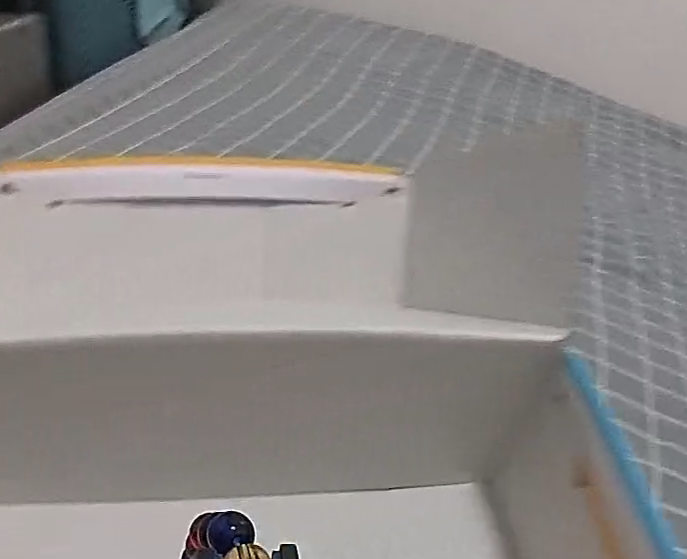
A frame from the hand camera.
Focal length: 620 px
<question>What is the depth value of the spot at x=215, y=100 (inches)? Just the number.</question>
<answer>33.8</answer>
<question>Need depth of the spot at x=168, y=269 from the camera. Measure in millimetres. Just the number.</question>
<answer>463</answer>
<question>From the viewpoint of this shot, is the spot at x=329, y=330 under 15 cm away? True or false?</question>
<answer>False.</answer>
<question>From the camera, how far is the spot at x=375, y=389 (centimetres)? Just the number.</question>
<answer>29.2</answer>
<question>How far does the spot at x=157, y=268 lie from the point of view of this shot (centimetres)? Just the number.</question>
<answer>46.1</answer>
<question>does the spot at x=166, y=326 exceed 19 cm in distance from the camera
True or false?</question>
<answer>True.</answer>
